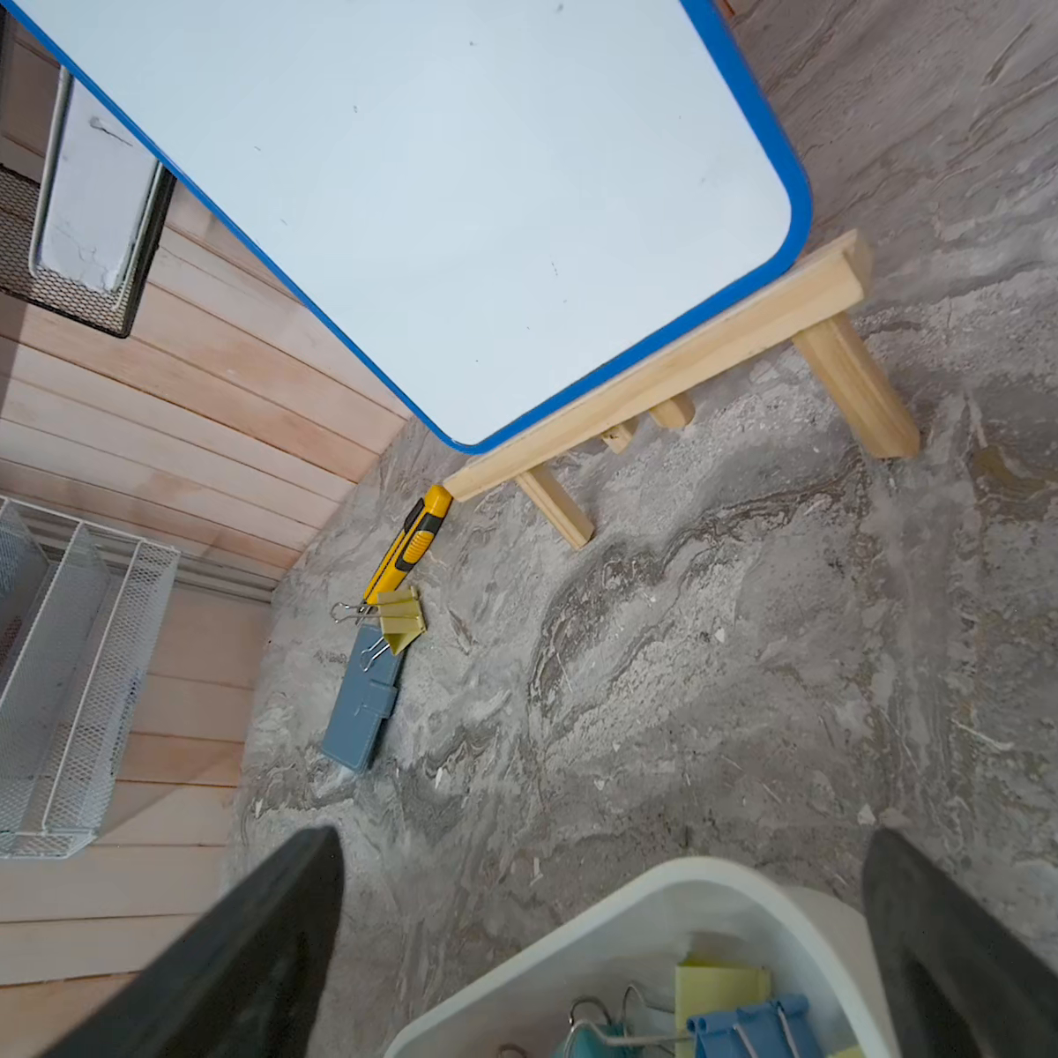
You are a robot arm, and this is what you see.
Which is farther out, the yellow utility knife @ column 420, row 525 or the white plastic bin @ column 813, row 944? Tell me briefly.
The yellow utility knife, I'd say.

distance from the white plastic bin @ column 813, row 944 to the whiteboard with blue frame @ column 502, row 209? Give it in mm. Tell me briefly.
About 229 mm, straight-line.

